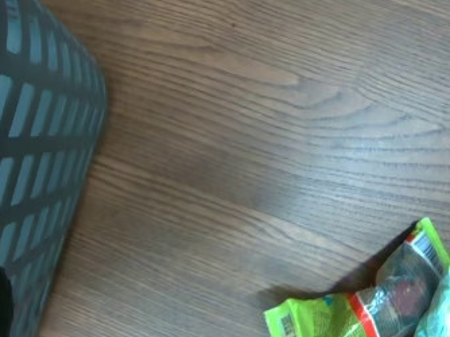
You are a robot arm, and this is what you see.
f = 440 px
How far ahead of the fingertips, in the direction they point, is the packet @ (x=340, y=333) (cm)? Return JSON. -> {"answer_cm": 16.3}
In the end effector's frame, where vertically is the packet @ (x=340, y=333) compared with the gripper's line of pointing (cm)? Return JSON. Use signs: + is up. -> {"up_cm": -20.9}
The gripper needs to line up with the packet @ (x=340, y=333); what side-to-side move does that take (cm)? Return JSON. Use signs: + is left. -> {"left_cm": -7.9}
